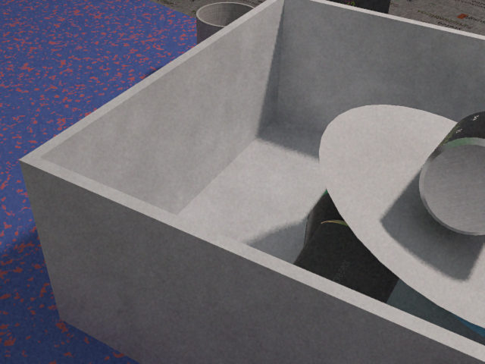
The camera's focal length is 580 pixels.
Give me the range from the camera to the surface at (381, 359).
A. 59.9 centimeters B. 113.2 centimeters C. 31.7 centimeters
C
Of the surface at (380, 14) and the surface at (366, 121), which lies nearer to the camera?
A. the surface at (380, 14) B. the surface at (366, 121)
B
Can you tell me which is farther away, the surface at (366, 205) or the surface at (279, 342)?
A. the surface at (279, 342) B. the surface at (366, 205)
B
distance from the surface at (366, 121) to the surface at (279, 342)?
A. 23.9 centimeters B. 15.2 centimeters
A
